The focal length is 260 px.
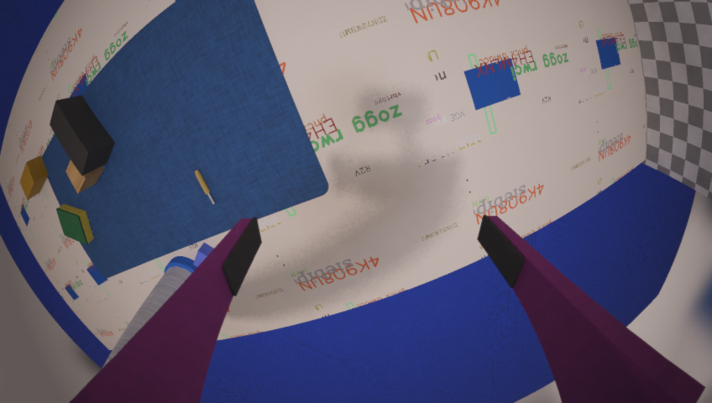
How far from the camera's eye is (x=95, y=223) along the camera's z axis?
32.8 cm

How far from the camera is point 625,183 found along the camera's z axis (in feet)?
3.51

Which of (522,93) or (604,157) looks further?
(604,157)

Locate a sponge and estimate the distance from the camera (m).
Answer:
[75,223], 0.296 m

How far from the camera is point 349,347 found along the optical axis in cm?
142.9

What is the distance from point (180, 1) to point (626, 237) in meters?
2.74

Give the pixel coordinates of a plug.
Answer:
[204, 185]

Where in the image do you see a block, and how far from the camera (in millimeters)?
(83,135), 218 millimeters

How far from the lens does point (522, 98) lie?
286 mm

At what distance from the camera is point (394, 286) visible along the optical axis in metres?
0.40

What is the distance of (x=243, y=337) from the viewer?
1372mm

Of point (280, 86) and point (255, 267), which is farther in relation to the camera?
point (255, 267)

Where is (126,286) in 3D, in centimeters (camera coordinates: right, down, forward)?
(-51.5, 19.1, 39.6)

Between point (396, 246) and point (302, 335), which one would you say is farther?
point (302, 335)

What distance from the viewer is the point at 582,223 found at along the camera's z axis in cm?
116.2

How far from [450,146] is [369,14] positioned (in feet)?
0.63

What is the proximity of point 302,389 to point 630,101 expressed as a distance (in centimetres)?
244.8

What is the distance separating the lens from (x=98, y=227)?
332 millimetres

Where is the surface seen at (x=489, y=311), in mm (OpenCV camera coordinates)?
(844, 690, 1381)

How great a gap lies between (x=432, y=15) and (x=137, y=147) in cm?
44.1
